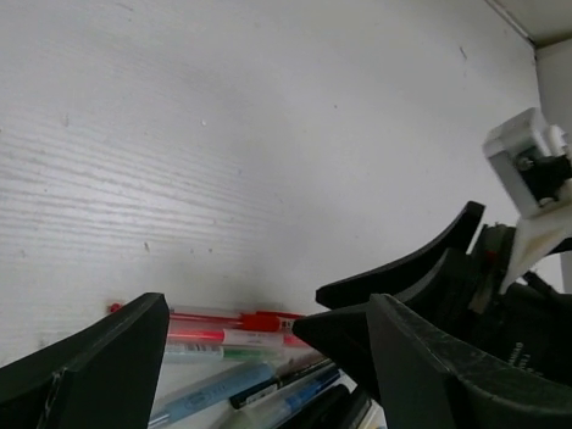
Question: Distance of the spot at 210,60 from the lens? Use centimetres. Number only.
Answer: 33.6

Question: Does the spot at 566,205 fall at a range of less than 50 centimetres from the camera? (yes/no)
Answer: yes

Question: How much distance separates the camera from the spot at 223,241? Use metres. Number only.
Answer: 0.312

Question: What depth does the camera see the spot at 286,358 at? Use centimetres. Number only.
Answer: 32.5

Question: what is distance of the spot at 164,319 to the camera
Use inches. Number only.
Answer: 5.7

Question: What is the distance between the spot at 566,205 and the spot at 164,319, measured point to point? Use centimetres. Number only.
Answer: 17.5

